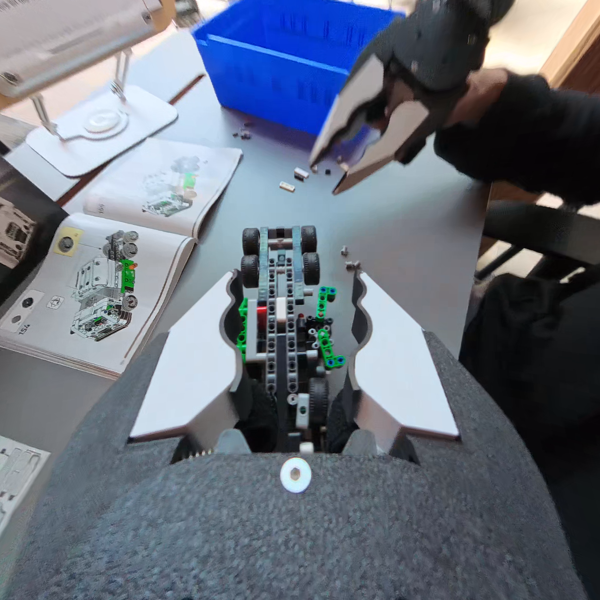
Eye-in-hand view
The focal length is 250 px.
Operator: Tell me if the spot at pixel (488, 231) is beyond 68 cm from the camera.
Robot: No
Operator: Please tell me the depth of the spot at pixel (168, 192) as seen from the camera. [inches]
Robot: 15 in
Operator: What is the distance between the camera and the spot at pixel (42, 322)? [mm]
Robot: 297 mm
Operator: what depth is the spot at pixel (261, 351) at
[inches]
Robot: 8 in
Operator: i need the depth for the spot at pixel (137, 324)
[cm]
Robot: 29 cm
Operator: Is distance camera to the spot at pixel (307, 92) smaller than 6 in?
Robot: No
